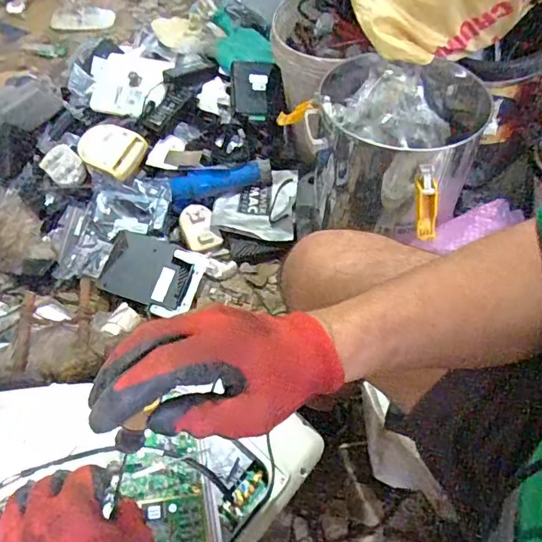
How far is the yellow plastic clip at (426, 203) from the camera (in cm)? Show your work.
Edges: (426, 165), (427, 241)
Real size: about 12.3 cm
Apparent size = sqrt((427 - 426)^2 + (241 - 165)^2) = 76 px
Focal length: about 470 px
Distance = focal length * real size / apparent size = 470 * 12.3 / 76 = 76.1 cm
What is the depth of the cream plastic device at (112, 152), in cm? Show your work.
Edges: (81, 136), (141, 162)
Real size: about 15.7 cm
Apparent size = sqrt((141 - 81)^2 + (162 - 136)^2) = 65 px
Distance = focal length * real size / apparent size = 470 * 15.7 / 65 = 113.5 cm
